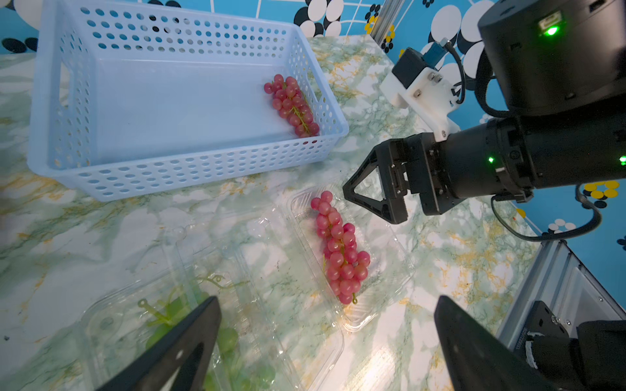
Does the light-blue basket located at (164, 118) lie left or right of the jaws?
Left
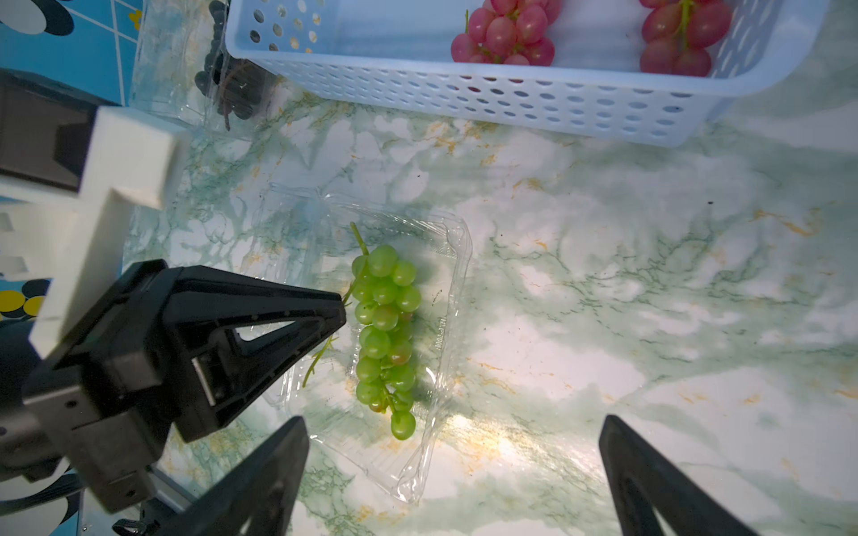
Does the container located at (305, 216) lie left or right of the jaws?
Left
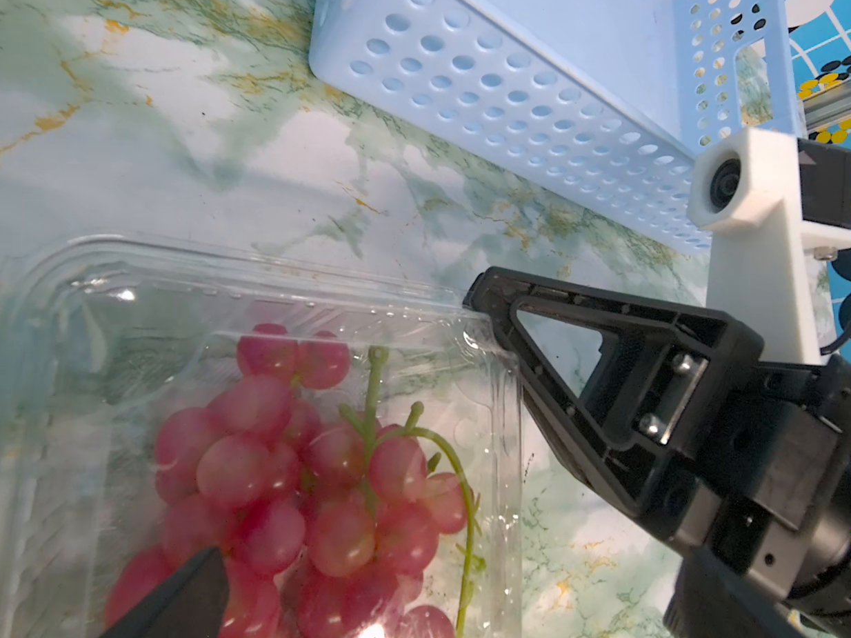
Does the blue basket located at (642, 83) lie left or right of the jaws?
Right
